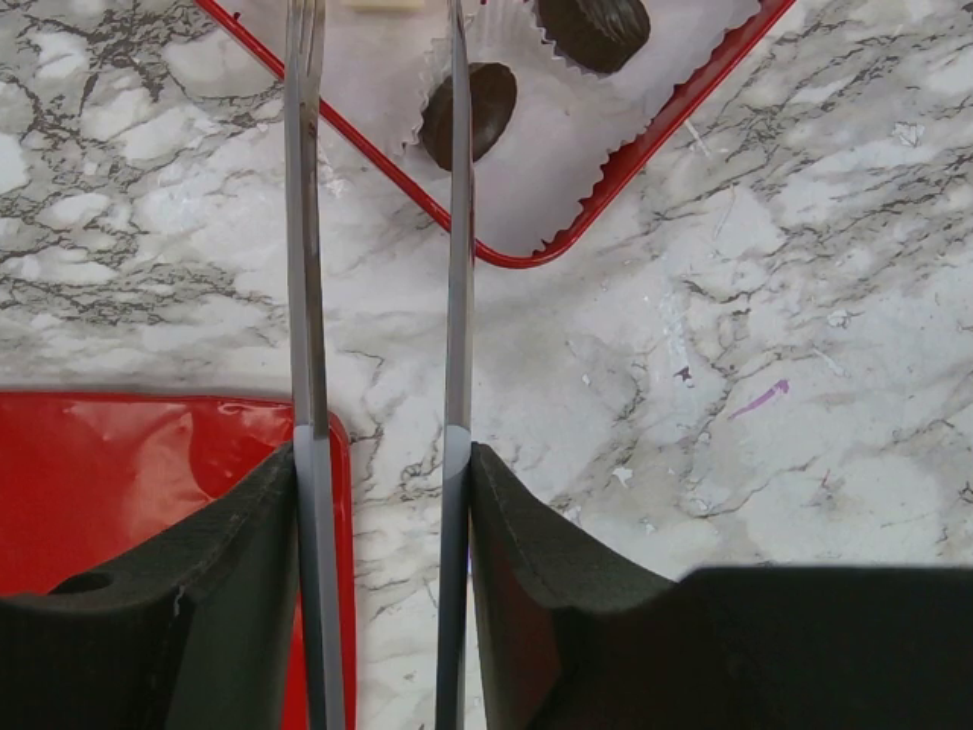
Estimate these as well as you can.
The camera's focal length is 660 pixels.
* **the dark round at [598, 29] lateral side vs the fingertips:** right
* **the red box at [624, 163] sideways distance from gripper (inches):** right 3.1
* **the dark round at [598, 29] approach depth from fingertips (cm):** 13.1
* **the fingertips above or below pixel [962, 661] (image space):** above
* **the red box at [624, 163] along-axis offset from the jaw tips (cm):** 11.9
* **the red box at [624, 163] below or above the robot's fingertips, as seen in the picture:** above
